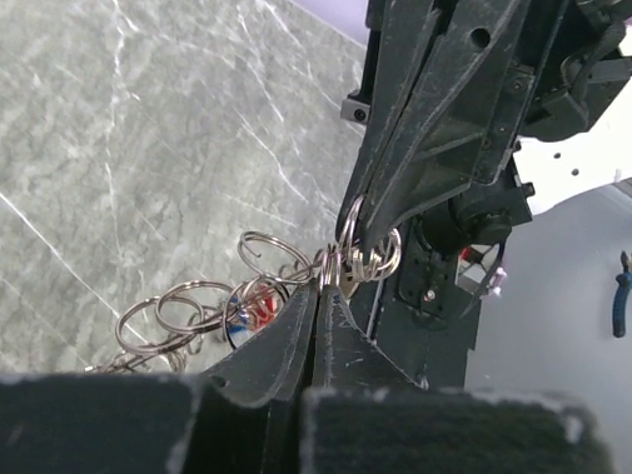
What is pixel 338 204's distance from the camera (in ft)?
1.788

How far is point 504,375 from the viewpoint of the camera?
0.542 meters

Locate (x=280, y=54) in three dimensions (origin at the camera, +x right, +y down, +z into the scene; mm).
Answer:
(-43, -224, 601)

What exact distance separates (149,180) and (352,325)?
0.397 meters

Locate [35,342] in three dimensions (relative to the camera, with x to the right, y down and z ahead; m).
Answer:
(-0.209, 0.079, 0.374)

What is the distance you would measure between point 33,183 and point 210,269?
0.534 ft

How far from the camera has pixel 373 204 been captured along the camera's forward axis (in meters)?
0.155

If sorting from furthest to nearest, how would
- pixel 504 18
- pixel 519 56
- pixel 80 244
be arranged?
pixel 80 244, pixel 519 56, pixel 504 18

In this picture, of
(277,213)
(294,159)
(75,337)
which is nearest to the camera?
(75,337)

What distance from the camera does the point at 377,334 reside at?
0.496 meters

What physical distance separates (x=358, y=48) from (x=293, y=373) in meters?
0.653

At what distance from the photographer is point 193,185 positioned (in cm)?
48.0

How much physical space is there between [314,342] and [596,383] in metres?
0.632

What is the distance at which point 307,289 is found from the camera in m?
0.138

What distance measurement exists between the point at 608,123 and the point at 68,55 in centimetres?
50.0

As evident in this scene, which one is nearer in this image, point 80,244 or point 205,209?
point 80,244

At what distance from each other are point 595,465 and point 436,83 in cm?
14.6

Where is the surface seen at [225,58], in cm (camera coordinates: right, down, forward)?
(-10.2, -20.4, 56.1)

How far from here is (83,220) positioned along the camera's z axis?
0.424m

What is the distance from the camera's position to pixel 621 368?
2.061 ft

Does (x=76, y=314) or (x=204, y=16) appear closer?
(x=76, y=314)

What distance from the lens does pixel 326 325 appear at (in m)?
0.107

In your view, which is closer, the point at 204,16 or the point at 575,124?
the point at 575,124
